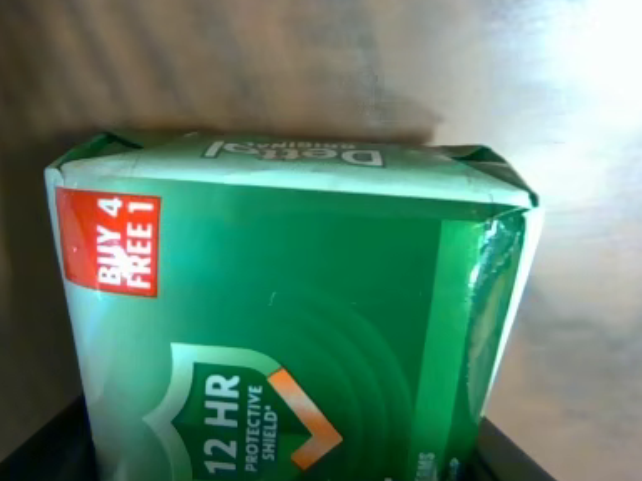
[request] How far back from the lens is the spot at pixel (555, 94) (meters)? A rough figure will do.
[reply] Roughly 0.08 meters
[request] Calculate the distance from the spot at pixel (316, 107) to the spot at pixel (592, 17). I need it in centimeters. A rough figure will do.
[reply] Roughly 4 centimeters
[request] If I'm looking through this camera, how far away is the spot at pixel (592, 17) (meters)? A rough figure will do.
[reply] Roughly 0.08 meters
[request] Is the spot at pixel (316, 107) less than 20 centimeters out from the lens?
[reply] Yes
